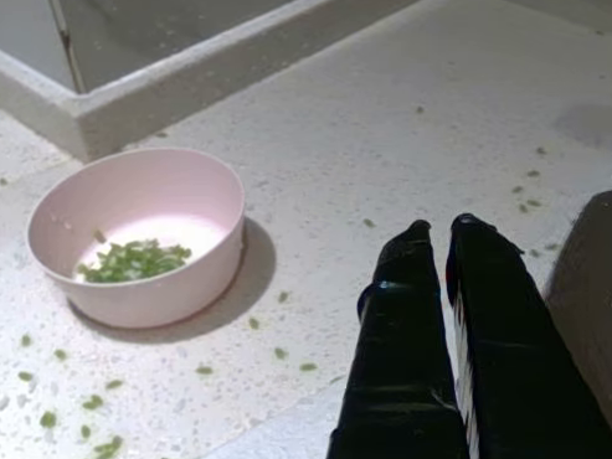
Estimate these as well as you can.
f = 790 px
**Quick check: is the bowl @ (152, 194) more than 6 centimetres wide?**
yes

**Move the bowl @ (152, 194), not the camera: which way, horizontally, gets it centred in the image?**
right

